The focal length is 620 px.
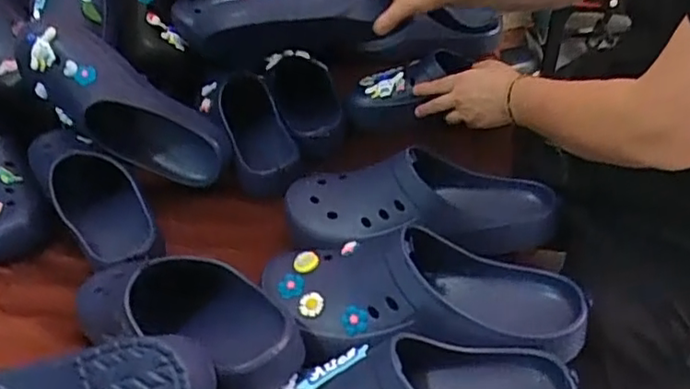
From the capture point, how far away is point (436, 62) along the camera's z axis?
843 millimetres

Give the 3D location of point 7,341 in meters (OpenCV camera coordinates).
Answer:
(-0.367, 0.160, 0.680)

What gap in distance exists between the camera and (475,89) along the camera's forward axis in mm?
758

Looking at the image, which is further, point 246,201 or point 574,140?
point 246,201

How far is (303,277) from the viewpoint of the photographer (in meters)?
0.604

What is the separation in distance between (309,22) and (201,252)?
32.2 centimetres

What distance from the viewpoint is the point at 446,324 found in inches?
21.14

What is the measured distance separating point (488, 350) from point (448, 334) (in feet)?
0.119

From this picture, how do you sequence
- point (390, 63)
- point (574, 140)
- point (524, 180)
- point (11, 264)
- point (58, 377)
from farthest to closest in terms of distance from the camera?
point (390, 63)
point (11, 264)
point (524, 180)
point (574, 140)
point (58, 377)

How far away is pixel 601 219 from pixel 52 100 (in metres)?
0.702

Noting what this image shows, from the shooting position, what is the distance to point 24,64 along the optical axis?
0.815 metres

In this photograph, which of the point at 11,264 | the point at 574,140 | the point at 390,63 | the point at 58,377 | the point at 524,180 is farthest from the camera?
the point at 390,63

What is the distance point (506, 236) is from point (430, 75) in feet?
0.925

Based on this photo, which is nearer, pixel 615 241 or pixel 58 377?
pixel 58 377

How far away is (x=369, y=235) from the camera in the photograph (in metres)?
0.672

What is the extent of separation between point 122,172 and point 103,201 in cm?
4.4

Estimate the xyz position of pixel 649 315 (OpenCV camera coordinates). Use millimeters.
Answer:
(311, 124, 629)

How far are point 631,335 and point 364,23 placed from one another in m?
0.496

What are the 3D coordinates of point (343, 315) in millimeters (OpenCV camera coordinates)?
(-2, 111, 566)

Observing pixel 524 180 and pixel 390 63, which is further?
pixel 390 63

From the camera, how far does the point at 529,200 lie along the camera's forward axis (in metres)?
0.690

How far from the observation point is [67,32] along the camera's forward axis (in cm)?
82.2

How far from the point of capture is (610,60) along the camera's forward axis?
0.702 m
